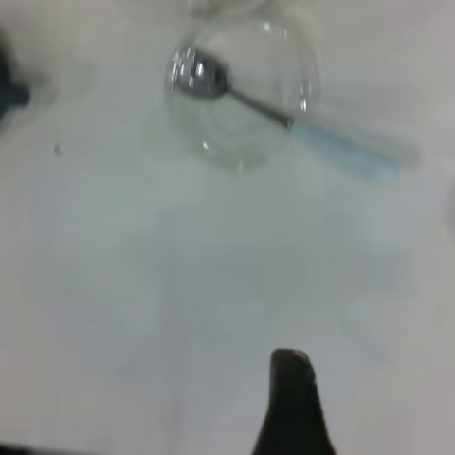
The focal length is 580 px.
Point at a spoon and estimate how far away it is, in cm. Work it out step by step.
Location: (199, 75)
Edge pixels: (174, 63), (398, 167)
Span in pixels = √((398 − 174)² + (167 − 63)²) = 247 px
True span ≈ 13.6 cm
Distance = focal length × true span ÷ span in pixels = 580 × 13.6 ÷ 247 = 31.9 cm
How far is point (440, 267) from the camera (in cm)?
29.1
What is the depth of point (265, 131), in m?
0.315
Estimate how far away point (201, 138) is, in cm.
33.4
